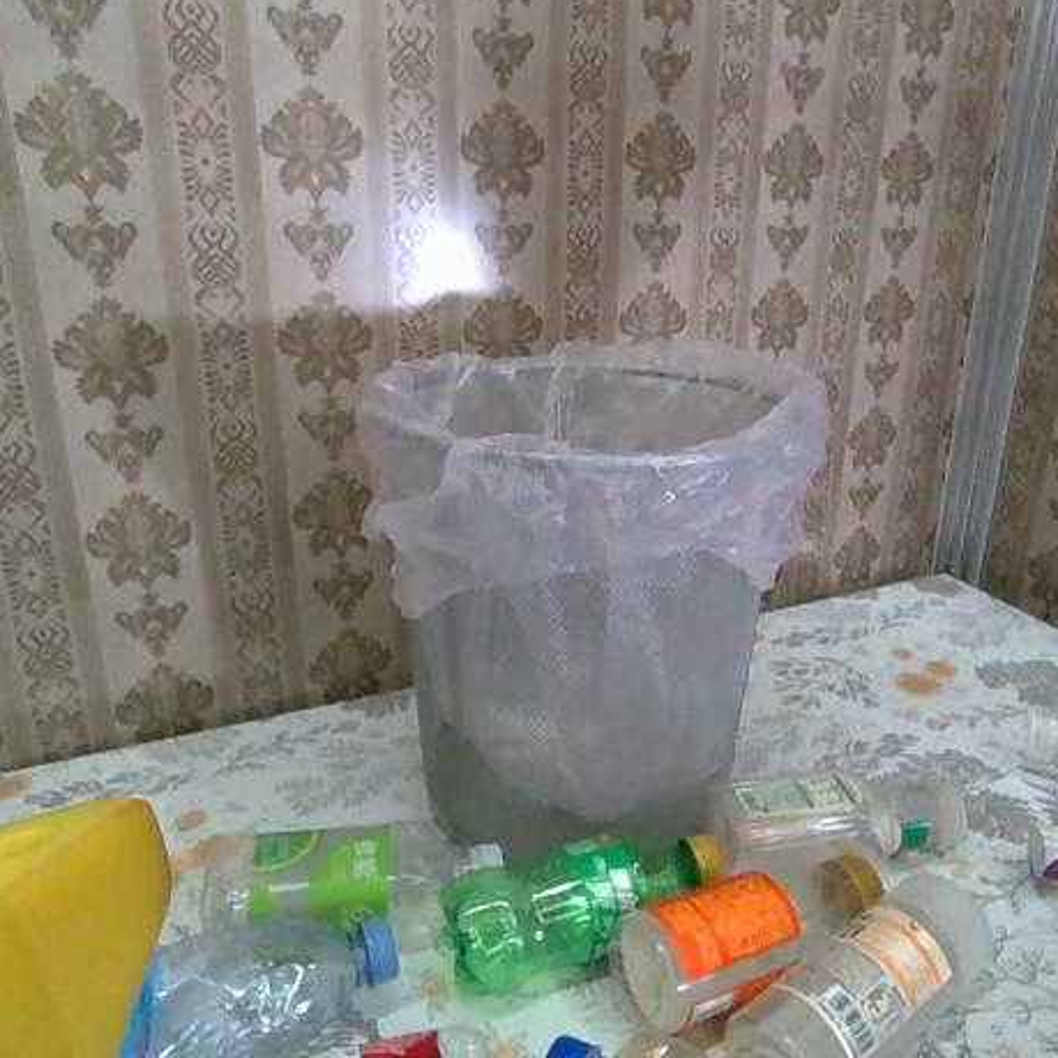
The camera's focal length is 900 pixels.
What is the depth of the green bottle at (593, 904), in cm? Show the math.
Physical size ≈ 15.7 cm
Edge pixels: (451, 944), (720, 870)
Apparent size = √((720 - 451)² + (944 - 870)²) = 279 px
Depth = focal length · physical size / apparent size = 900 · 15.7 / 279 = 50.6 cm
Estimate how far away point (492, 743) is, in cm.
53.2
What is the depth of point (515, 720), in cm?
51.7
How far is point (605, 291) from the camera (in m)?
0.76
